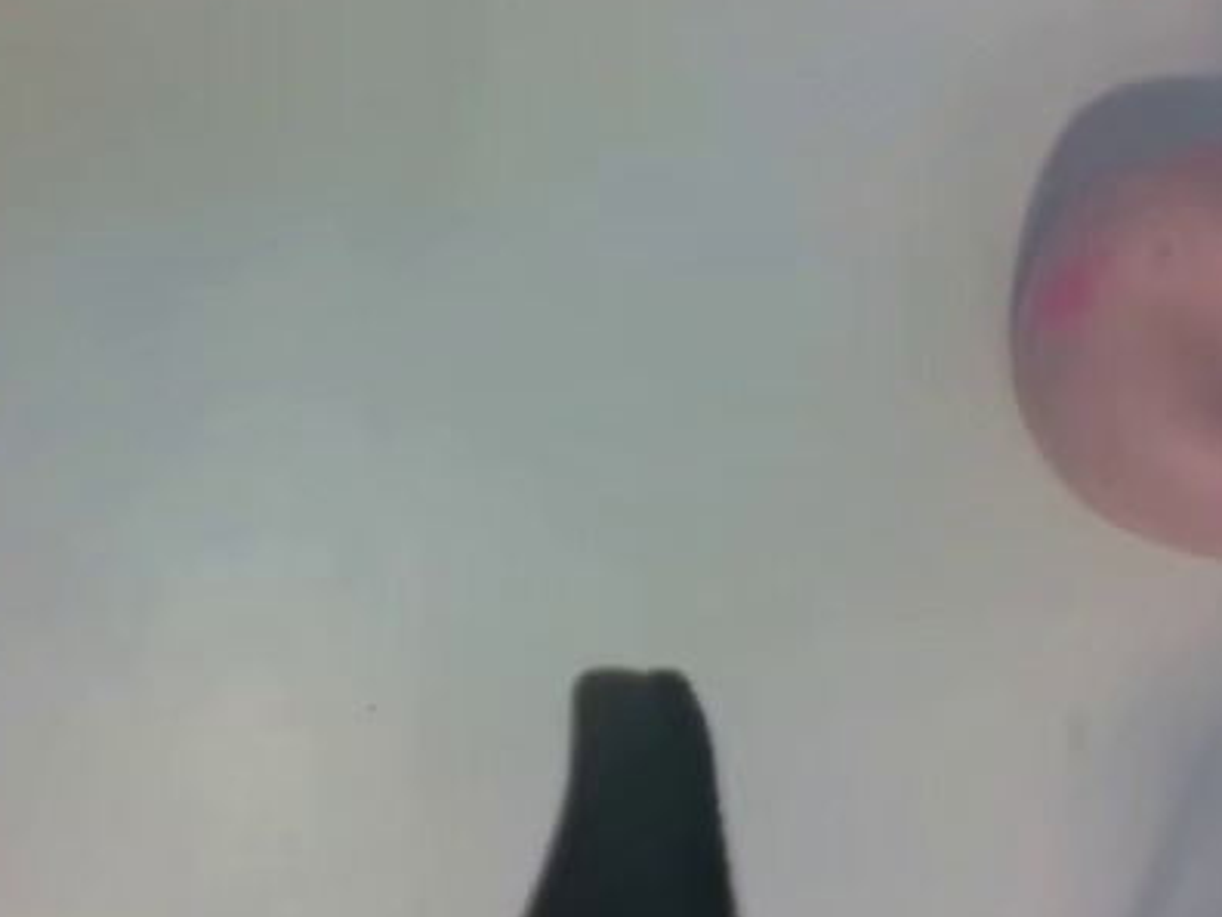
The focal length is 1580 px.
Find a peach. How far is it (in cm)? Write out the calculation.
Position in the image: (1211, 328)
Edge pixels: (1200, 149), (1200, 551)
Size in pixels = 551 - 149 = 402 px
Physical size ~ 5.2 cm
Distance from the camera = focal length * physical size / size in pixels = 1580 * 5.2 / 402 = 20.4 cm
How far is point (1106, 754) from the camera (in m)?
0.226
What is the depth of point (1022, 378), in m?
0.219
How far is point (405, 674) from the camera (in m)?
0.231
